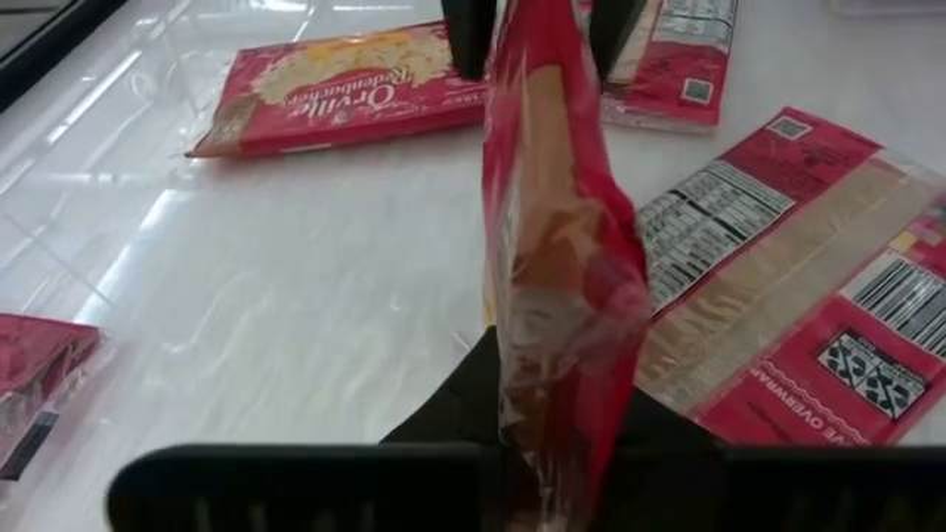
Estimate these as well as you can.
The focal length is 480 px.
Estimate the distance between the fingertips and the bag near x=555, y=251.
Answer:
6 cm
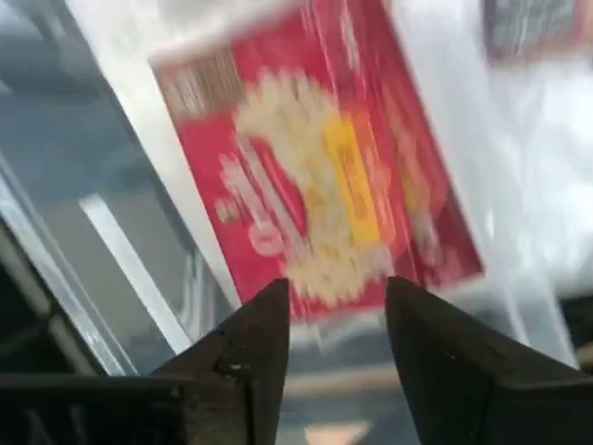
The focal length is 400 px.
Estimate the distance between the fingertips and the topmost bag near x=326, y=167.
Answer:
8 cm
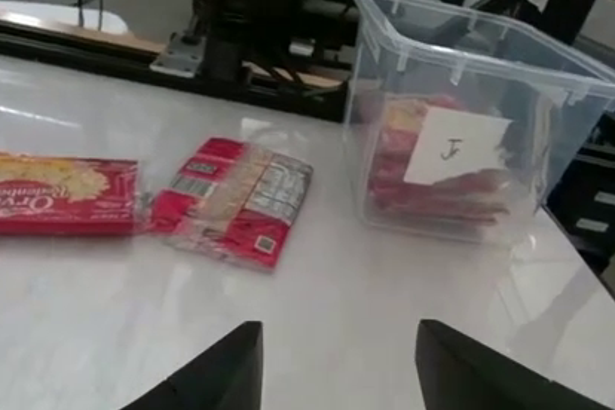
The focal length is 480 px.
Estimate the distance between the fingertips and the bin near x=468, y=125.
Answer:
28 cm
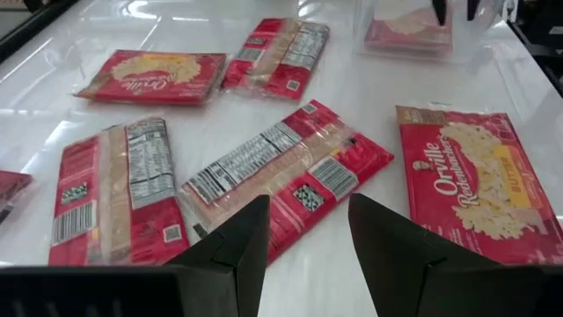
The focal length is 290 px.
Estimate the distance between the fingertips and the print-side-up bag near x=281, y=172.
Answer:
14 cm
